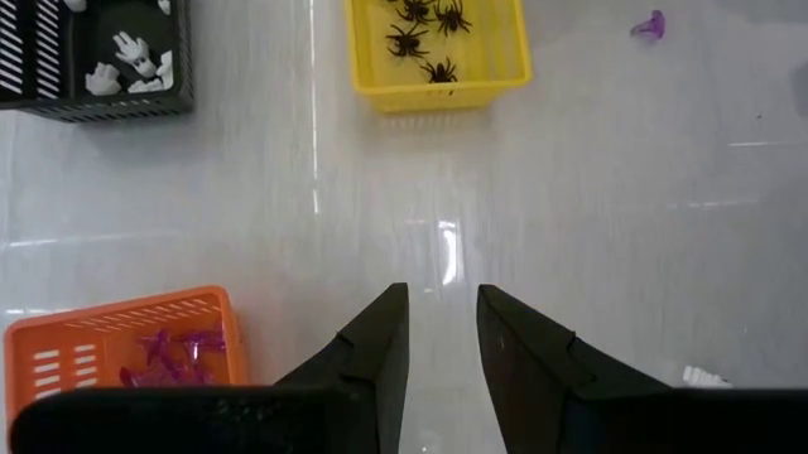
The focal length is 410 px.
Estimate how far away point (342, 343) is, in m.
0.072
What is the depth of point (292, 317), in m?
0.278
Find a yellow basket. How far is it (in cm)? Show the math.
Location: (441, 93)
Edges: (349, 56), (529, 56)
Size in pixels = 529 − 349 = 180 px
Physical size ≈ 11.3 cm
Distance from the camera = focal length × physical size / size in pixels = 410 × 11.3 / 180 = 25.7 cm
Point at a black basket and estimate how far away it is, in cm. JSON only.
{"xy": [126, 112], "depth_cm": 27.5}
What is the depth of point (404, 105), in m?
0.283
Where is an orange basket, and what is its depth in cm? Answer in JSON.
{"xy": [120, 309], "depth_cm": 21.7}
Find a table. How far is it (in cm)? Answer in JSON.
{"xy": [631, 189], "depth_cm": 31.0}
